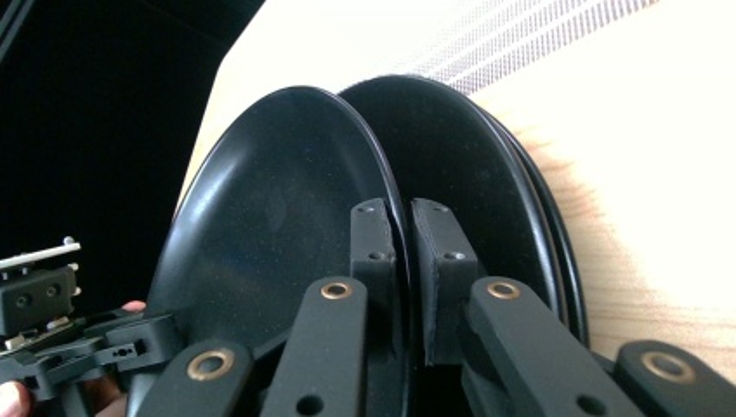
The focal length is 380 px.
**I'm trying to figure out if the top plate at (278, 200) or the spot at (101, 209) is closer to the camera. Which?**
top plate at (278, 200)

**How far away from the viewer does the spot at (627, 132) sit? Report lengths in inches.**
4.4

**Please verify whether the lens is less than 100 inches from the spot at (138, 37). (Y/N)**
Y.

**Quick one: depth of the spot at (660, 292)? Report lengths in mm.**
94

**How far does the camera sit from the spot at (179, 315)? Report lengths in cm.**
21.8

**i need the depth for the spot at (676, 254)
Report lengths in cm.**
9.4

